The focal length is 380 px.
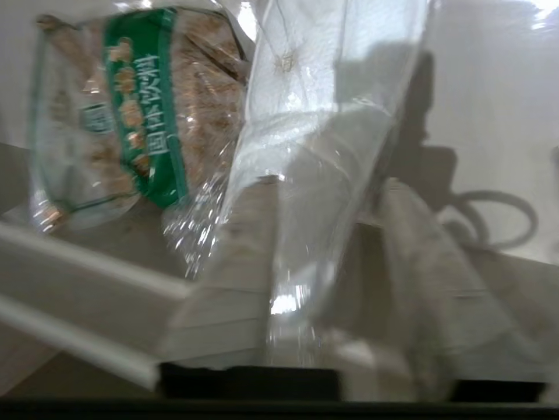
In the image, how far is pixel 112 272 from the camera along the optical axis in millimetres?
286

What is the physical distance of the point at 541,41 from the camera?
0.240m

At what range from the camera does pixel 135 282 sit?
278 mm

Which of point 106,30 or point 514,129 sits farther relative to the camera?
point 106,30

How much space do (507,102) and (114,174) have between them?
31.5cm

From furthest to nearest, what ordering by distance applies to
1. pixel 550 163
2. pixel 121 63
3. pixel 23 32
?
pixel 23 32
pixel 121 63
pixel 550 163

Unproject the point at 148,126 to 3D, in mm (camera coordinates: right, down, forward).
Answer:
(-104, -67, 307)

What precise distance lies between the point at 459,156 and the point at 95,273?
0.970 ft

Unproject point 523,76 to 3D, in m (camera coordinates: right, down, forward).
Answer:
(0.170, -0.093, 0.252)

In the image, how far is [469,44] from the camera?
0.852 ft

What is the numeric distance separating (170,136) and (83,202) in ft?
0.316

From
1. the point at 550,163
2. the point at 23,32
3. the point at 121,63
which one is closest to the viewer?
the point at 550,163

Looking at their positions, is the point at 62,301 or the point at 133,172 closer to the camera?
the point at 62,301

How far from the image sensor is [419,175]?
0.312 metres

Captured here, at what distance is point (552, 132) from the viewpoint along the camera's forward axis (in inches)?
10.05

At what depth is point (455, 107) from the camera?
281mm

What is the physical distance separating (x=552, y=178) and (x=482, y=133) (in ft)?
0.196

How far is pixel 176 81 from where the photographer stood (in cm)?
29.5

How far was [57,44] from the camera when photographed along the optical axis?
338mm

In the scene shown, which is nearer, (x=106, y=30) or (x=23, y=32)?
(x=106, y=30)

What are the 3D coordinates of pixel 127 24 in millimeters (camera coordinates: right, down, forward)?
(-124, -152, 313)

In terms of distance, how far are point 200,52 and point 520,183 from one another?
10.60 inches

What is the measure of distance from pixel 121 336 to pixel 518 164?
30.3 cm
